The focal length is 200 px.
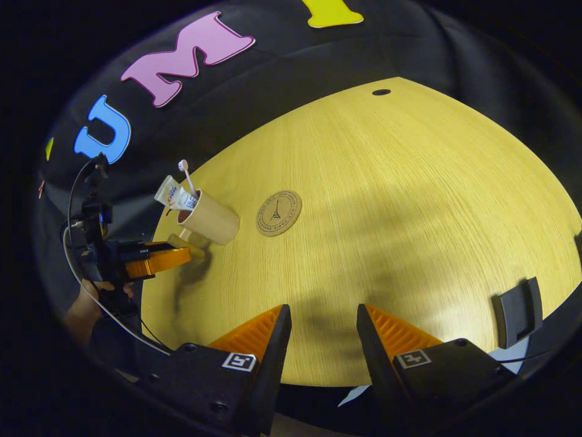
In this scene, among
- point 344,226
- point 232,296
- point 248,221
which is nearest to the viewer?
point 344,226

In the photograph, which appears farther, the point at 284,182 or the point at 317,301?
the point at 284,182

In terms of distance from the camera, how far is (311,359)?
0.171 m

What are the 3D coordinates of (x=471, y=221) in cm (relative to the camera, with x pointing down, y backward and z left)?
(0.1, -15.0, -20.1)

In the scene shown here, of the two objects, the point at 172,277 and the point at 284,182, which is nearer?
the point at 284,182

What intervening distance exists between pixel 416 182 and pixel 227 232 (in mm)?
325

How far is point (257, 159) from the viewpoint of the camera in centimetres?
48.5

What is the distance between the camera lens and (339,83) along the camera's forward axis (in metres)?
0.469

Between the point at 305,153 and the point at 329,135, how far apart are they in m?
0.070

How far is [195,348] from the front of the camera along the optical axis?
68mm

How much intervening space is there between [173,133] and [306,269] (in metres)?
0.676

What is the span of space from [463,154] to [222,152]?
740 mm

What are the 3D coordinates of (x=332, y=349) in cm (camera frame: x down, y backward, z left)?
(16.5, -16.7, -4.1)

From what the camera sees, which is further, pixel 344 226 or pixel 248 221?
pixel 248 221

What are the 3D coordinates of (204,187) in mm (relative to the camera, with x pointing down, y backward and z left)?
(-117, -597, 290)

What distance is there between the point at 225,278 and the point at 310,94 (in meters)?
0.626

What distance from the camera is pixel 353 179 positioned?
0.918 ft

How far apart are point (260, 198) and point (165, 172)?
2.026 ft

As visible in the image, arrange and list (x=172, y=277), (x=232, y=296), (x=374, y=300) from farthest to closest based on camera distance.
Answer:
1. (x=172, y=277)
2. (x=232, y=296)
3. (x=374, y=300)

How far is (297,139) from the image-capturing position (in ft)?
1.433

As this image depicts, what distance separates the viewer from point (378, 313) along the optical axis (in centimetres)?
11.3

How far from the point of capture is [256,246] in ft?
1.040

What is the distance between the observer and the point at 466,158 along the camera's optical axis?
0.183m
